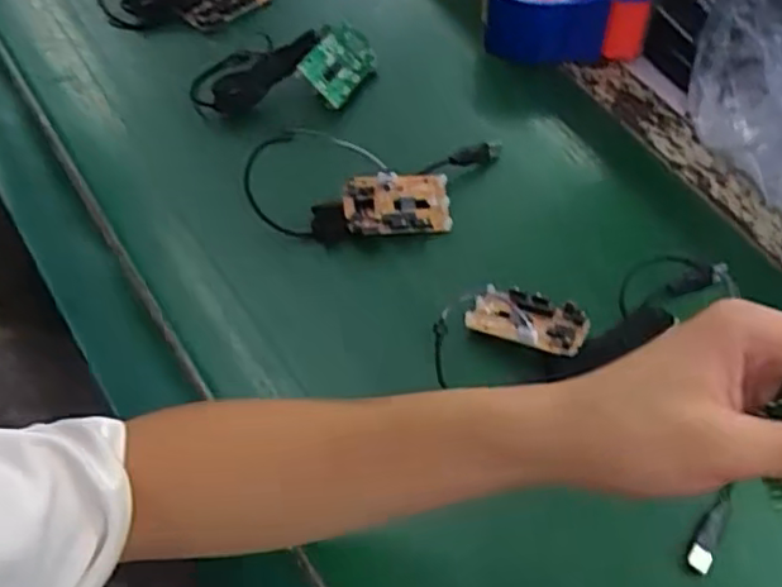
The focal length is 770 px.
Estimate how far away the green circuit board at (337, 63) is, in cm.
64.6
